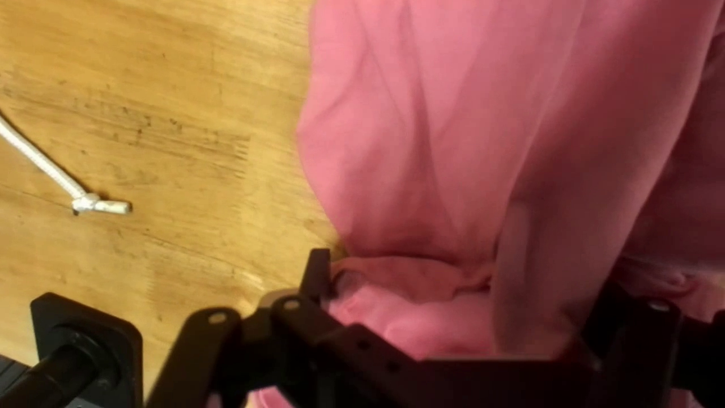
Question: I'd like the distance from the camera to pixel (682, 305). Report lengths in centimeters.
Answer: 14.2 cm.

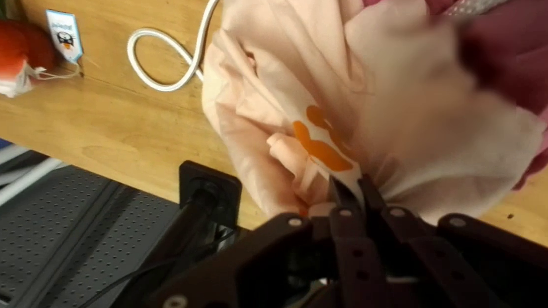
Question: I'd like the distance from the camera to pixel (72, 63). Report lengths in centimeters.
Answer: 39.5 cm.

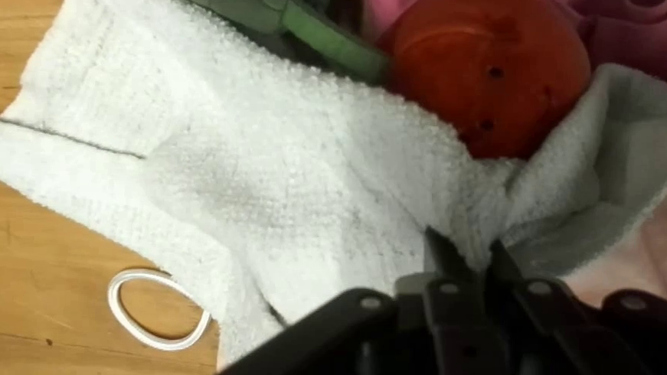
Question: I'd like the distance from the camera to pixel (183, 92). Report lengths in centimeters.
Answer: 26.0 cm.

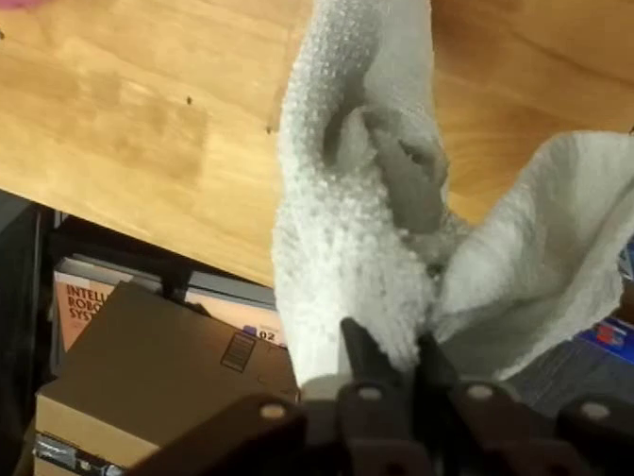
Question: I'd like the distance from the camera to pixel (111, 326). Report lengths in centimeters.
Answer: 103.6 cm.

